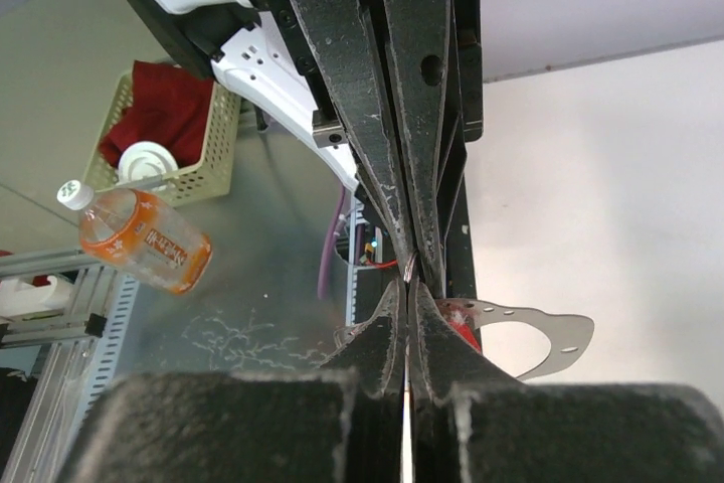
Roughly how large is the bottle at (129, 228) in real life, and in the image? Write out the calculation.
True size: about 19.2 cm
Endpoints: (58, 192), (204, 267)
Size in pixels = sqrt((204 - 58)^2 + (267 - 192)^2) = 164 px
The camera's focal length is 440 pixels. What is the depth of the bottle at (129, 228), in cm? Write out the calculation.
Distance from the camera = focal length * true size / size in pixels = 440 * 19.2 / 164 = 51.5 cm
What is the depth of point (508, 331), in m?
0.501
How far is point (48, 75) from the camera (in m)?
1.069
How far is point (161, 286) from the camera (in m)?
0.575
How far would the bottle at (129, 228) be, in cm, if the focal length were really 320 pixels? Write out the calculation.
Distance from the camera = focal length * true size / size in pixels = 320 * 19.2 / 164 = 37.5 cm
